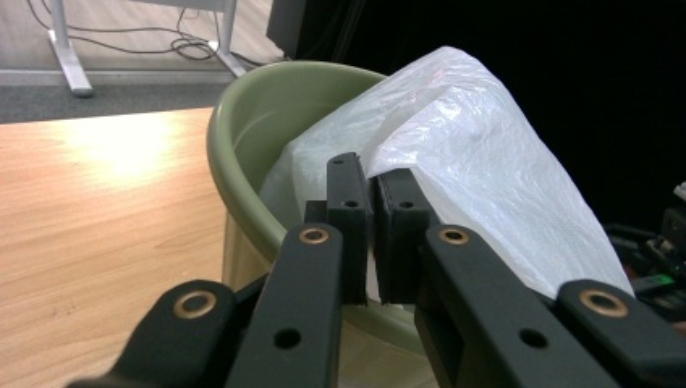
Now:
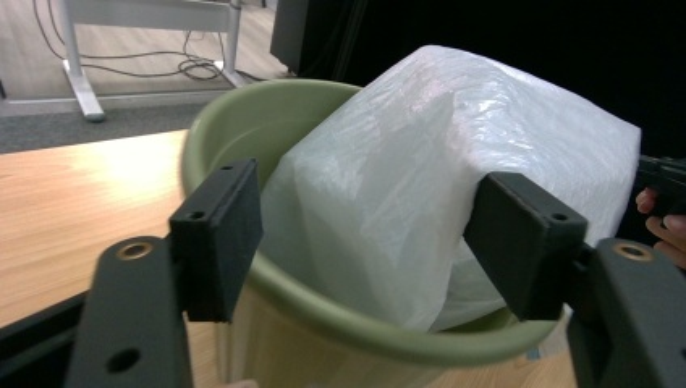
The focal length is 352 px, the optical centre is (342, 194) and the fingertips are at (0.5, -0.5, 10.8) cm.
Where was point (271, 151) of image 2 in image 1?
[278, 138]
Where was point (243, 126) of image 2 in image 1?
[262, 109]
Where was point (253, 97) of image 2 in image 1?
[275, 79]
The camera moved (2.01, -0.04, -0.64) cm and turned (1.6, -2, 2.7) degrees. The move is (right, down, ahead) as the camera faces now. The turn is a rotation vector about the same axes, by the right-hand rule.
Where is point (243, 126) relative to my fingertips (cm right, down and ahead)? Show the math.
Match in image 1: (262, 109)
Lens distortion: small
With the camera's turn undone = (262, 109) rotated by (-1.6, 2, -2.7) degrees = (272, 123)
Disparity in x = 272 − 243 = 29 px
Pixels from centre = 272 − 342 = -70 px
Depth = (focal length × move right − pixels from centre × move ahead) / disparity = (352 × 2.01 − (-70) × (-0.64)) / 29 = (707.52 − 44.8) / 29 = 662.72 / 29 = 22.9 cm
Right of the camera = (x − centre x) × depth / focal length = (243 − 342) × 22.9 / 352 = -6.4 cm
Down from the camera = (y − centre y) × depth / focal length = (126 − 194) × 22.9 / 352 = -4.4 cm
Offset = (right, down, depth) − fingertips = (-6.4, -4.4, 22.9) − (0.5, -0.5, 10.8) = (-6.9, -3.9, 12.1) cm
Between the fingers? no
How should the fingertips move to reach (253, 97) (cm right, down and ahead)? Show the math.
Match in image 1: (275, 79)
Lens distortion: small
With the camera's turn undone = (275, 79) rotated by (-1.6, 2, -2.7) degrees = (283, 93)
Disparity in x = 283 − 253 = 30 px
Pixels from centre = 283 − 342 = -59 px
Depth = (focal length × move right − pixels from centre × move ahead) / disparity = (352 × 2.01 − (-59) × (-0.64)) / 30 = (707.52 − 37.76) / 30 = 669.76 / 30 = 22.3 cm
Right of the camera = (x − centre x) × depth / focal length = (253 − 342) × 22.3 / 352 = -5.6 cm
Down from the camera = (y − centre y) × depth / focal length = (97 − 194) × 22.3 / 352 = -6.1 cm
Offset = (right, down, depth) − fingertips = (-5.6, -6.1, 22.3) − (0.5, -0.5, 10.8) = (-6.1, -5.6, 11.5) cm
Between the fingers? no
